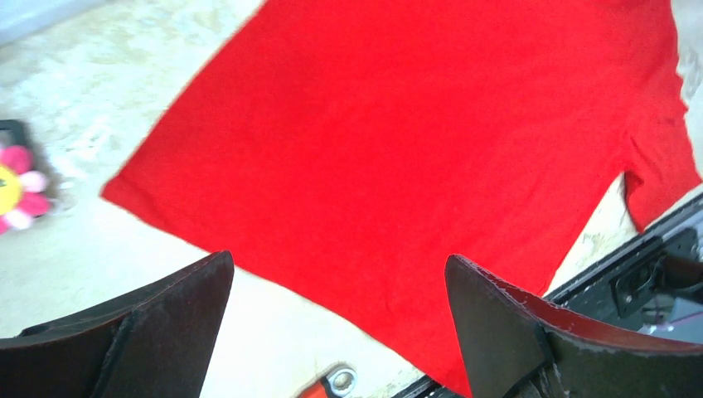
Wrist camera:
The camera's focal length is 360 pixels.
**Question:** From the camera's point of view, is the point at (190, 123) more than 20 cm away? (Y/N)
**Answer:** Y.

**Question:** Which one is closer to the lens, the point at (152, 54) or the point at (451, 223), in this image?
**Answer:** The point at (152, 54) is closer.

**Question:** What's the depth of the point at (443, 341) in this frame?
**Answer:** It's 42.2 cm away.

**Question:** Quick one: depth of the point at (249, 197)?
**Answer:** I'd estimate 32.0 cm.

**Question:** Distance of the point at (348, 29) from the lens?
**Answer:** It's 33.3 cm away.

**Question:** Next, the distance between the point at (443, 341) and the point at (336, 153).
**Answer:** About 25.6 cm, straight-line.

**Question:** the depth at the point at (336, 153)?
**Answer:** It's about 34.4 cm away.

